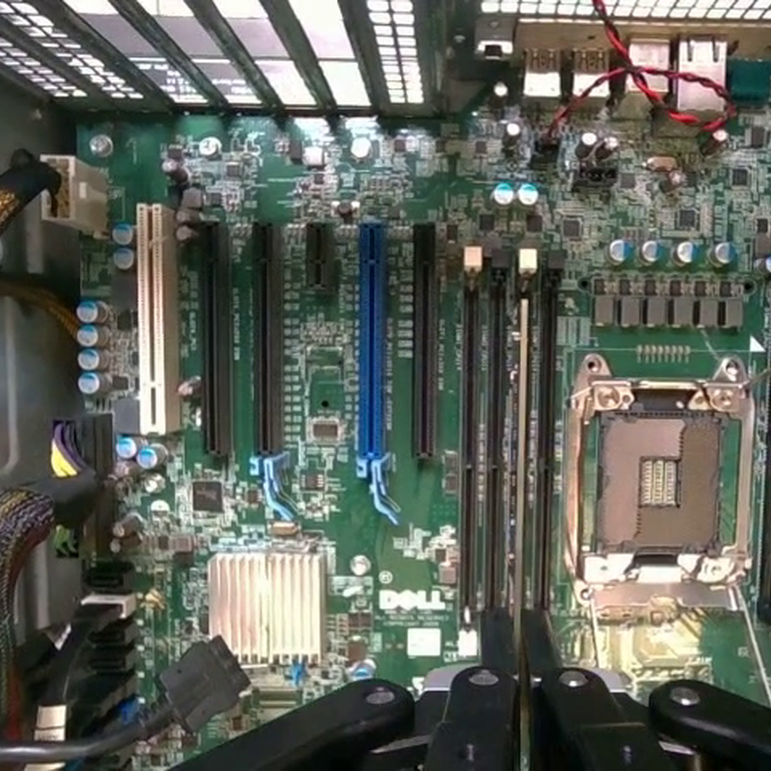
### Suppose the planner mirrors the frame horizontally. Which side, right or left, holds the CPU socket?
left

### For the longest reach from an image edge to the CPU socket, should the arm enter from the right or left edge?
left

